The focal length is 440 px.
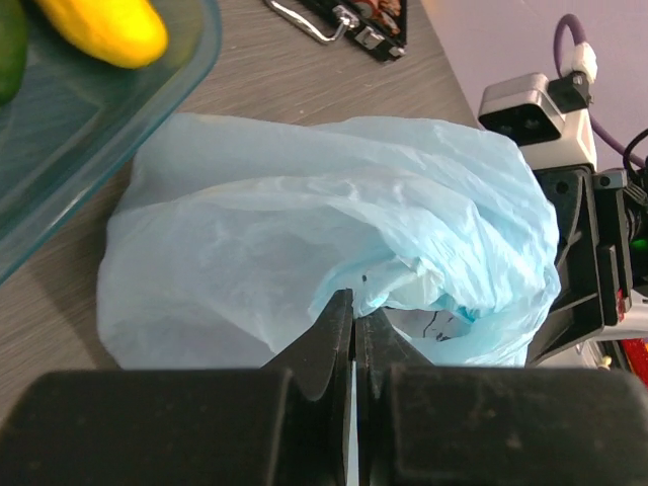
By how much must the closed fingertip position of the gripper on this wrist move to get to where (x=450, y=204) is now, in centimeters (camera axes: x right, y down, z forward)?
(3.7, -3.3, 0.6)

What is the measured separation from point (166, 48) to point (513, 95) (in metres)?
0.25

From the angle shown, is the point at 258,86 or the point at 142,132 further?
the point at 258,86

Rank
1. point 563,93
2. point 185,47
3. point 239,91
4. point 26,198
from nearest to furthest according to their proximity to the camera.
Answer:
1. point 563,93
2. point 26,198
3. point 185,47
4. point 239,91

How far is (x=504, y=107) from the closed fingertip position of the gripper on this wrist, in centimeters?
17.5

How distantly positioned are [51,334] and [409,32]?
0.61 meters

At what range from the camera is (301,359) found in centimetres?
8.7

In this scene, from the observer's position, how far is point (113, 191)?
1.100 ft

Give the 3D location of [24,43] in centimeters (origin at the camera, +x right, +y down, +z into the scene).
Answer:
(-18.4, -12.4, 28.4)

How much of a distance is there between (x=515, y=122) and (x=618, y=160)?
52.2 centimetres

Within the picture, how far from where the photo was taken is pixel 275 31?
47.8 cm

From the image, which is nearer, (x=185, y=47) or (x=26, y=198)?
(x=26, y=198)

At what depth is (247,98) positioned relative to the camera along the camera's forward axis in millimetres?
434

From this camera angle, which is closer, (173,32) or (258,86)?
(173,32)

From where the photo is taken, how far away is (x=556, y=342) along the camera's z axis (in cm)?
24.6

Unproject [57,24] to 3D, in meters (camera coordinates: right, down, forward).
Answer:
(-0.181, -0.149, 0.311)

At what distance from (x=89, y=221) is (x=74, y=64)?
0.393ft

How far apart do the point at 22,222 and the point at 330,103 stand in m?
0.36

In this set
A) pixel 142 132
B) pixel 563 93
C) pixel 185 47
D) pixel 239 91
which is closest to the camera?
pixel 563 93

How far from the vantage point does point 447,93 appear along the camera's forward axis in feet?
2.27

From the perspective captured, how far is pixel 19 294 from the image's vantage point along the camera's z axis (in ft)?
0.94

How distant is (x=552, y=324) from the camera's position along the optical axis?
241mm

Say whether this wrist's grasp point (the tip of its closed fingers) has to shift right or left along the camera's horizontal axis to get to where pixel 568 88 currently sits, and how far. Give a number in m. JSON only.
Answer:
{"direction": "right", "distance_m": 0.130}

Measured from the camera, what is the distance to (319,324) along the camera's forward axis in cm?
10.9

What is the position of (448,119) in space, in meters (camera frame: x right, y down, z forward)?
(0.196, -0.194, 0.676)

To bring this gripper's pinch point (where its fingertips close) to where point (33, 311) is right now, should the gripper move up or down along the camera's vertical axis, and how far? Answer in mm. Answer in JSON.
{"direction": "down", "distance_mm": 25}

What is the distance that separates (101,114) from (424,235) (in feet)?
0.96
